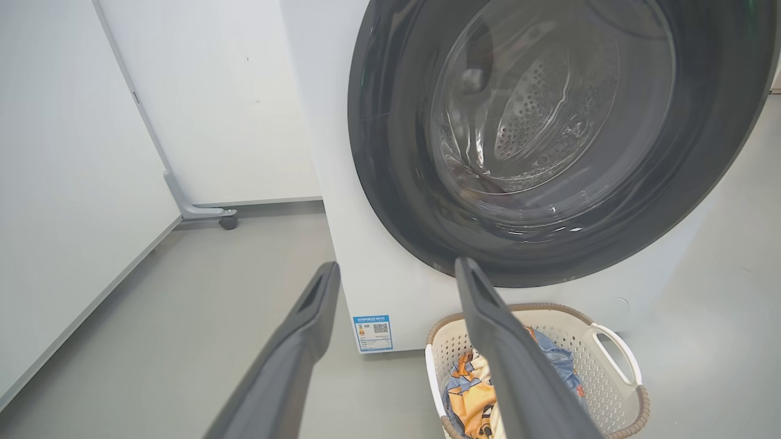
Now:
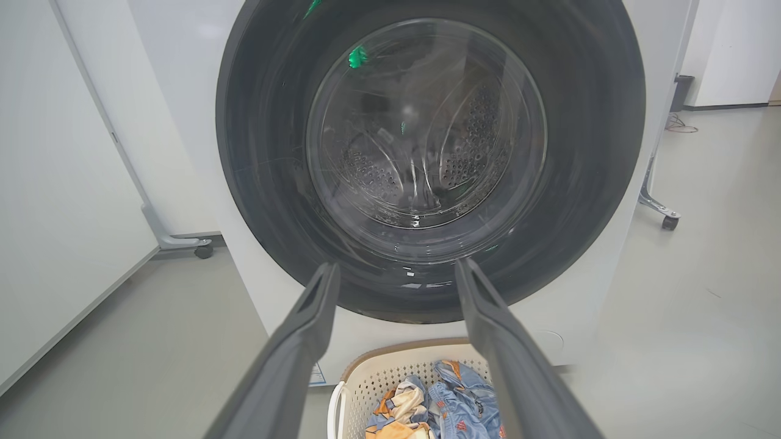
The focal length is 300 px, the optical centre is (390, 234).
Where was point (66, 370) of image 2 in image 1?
[102, 341]
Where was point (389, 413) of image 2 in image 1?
[471, 375]
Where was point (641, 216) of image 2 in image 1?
hidden
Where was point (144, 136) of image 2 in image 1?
[170, 96]
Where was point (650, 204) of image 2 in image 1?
hidden
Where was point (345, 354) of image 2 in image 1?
[420, 320]
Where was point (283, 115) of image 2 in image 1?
[417, 62]
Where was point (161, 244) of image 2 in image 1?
[184, 213]
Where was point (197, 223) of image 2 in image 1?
[223, 192]
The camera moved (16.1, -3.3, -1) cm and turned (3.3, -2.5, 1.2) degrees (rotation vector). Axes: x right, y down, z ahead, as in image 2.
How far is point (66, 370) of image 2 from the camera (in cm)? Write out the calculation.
Same point in image 1: (102, 341)
Lens distortion: too large to triangulate
Estimated depth ≈ 69.2 cm
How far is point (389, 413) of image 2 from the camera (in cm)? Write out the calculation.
Same point in image 1: (471, 375)
Lens distortion: small
With the camera's turn undone = (471, 375) rotated by (-3.3, 2.5, -1.2) degrees = (491, 397)
Shift in x = 491 − 389 = 102 px
Pixels from centre = 491 − 390 = 101 px
Depth = (focal length × move right − pixels from centre × move ahead) / shift = (300 × 16.1 − 101 × (-1)) / 102 = (4830 − (-101)) / 102 = 4931 / 102 = 48.3 cm
